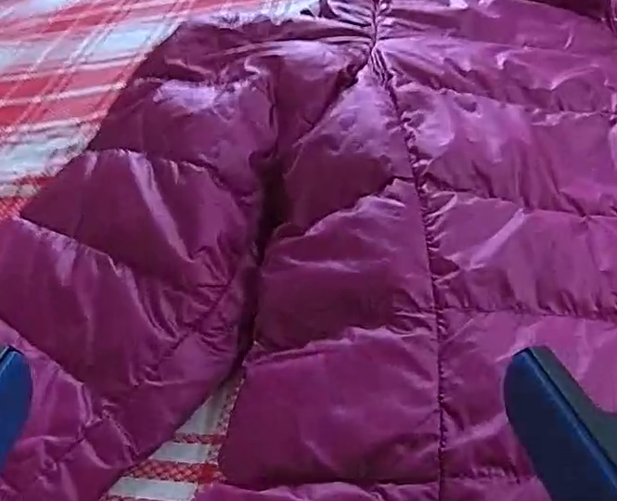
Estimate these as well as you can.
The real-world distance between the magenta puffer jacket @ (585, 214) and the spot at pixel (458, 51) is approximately 0.108 m.
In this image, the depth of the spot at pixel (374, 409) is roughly 0.139 m.
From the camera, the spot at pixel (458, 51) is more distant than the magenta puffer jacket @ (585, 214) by 0.070 m.
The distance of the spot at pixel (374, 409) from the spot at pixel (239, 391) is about 0.047 m.
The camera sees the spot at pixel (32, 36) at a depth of 0.486 m.
